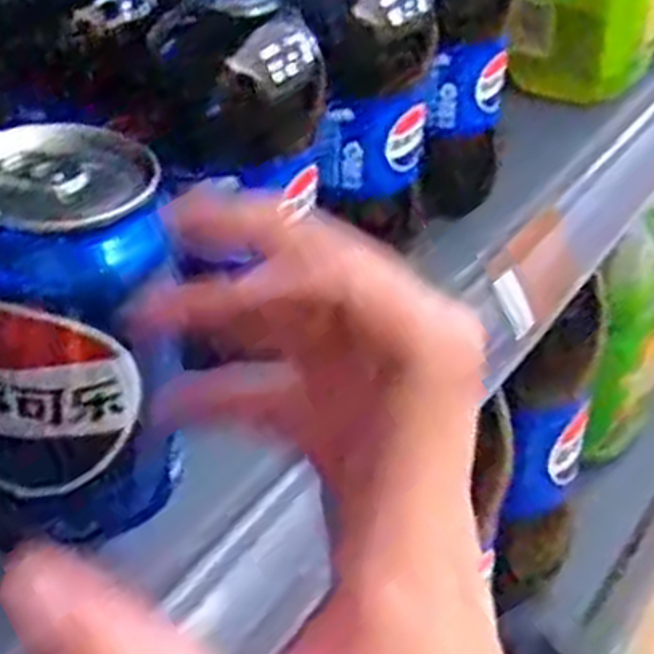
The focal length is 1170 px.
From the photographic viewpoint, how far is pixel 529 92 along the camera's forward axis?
626 millimetres

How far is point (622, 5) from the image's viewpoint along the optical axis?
59.2 centimetres

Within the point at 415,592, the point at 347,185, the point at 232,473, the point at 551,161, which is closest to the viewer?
the point at 415,592

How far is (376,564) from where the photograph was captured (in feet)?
0.723

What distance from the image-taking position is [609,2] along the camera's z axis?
1.920 feet

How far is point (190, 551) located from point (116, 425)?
6.2cm

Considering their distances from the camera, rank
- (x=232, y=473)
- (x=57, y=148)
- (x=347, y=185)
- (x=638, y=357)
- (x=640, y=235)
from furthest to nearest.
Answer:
(x=638, y=357)
(x=640, y=235)
(x=347, y=185)
(x=232, y=473)
(x=57, y=148)

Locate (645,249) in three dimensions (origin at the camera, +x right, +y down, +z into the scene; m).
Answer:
(0.239, -0.057, 0.866)

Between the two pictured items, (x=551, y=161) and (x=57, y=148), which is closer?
(x=57, y=148)

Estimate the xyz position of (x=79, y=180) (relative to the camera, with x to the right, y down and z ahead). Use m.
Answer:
(-0.066, -0.039, 0.315)

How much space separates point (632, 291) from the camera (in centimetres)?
90.3

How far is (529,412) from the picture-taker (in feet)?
2.513

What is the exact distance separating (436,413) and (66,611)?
0.073 metres

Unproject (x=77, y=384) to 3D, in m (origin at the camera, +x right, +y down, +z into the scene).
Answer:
(-0.067, 0.015, 0.325)

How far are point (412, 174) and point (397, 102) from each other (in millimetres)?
33

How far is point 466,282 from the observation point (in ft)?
1.624

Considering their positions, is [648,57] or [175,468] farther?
[648,57]

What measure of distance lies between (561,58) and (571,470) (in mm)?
307

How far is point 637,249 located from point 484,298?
1.319 feet

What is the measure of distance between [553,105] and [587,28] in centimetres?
4.9

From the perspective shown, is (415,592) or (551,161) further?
(551,161)

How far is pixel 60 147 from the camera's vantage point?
12.75 inches

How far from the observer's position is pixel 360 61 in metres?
0.424
